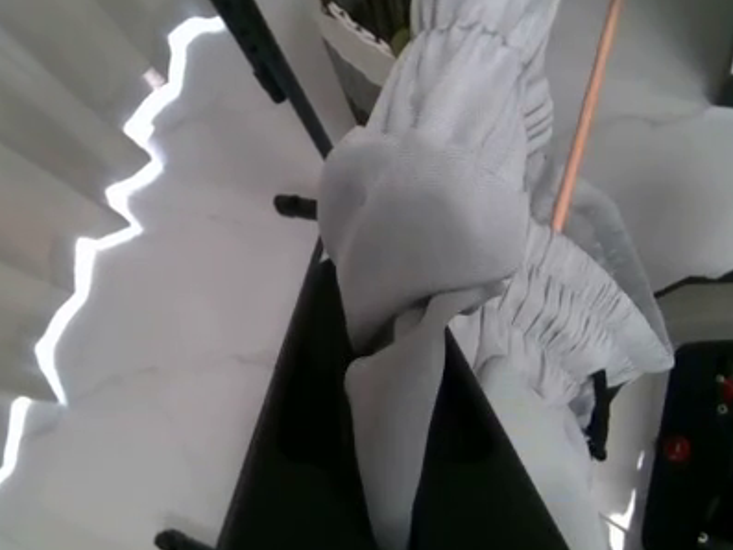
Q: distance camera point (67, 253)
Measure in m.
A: 1.30
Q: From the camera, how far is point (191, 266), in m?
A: 1.30
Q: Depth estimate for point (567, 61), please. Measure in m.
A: 1.27
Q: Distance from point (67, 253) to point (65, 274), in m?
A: 0.05
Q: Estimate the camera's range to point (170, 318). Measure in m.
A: 1.27
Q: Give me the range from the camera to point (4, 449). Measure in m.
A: 1.23
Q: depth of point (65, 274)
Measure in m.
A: 1.29
